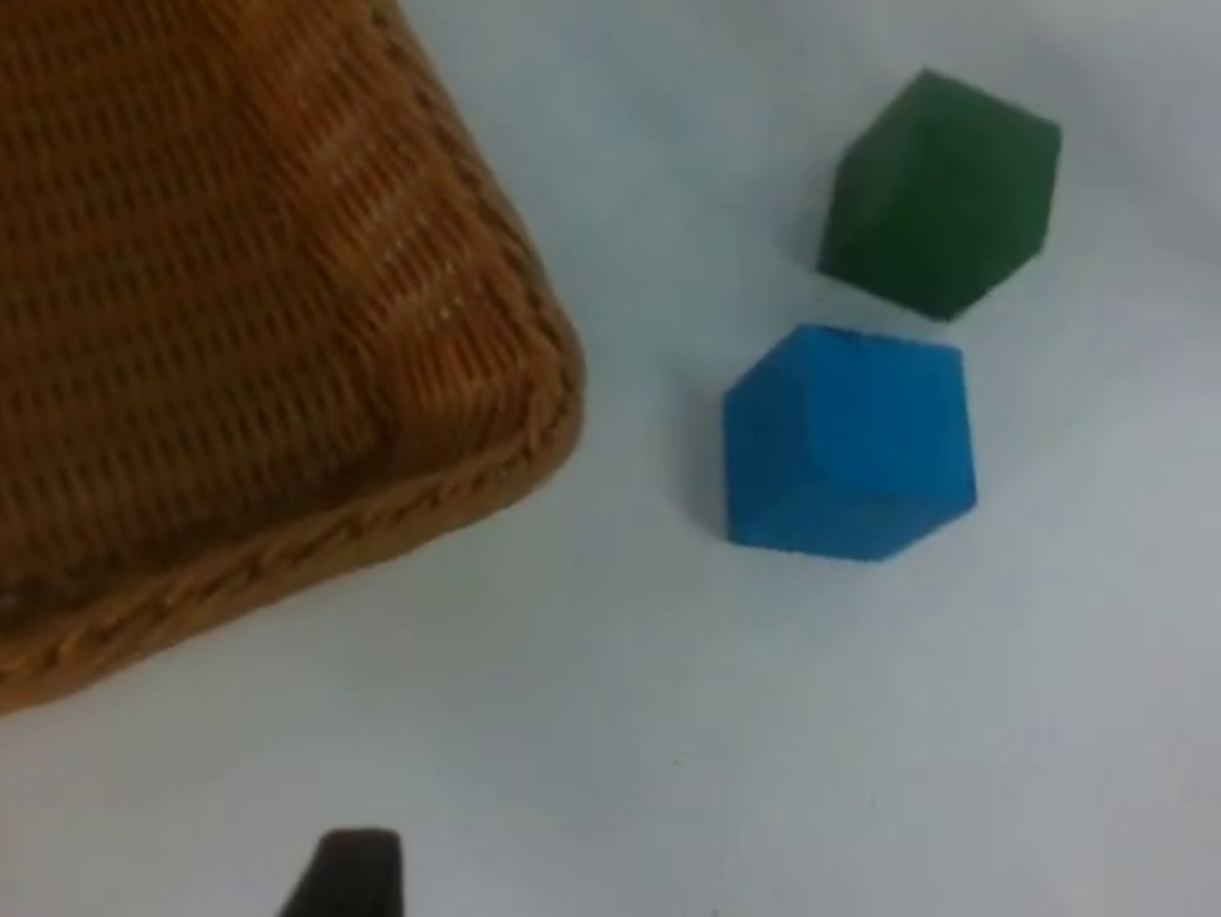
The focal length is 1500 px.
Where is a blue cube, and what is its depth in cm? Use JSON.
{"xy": [849, 445], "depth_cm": 40.2}
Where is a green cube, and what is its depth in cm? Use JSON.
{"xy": [940, 190], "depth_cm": 44.3}
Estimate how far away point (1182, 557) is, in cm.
48.1
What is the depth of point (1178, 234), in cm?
53.5
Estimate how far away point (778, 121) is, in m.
0.503
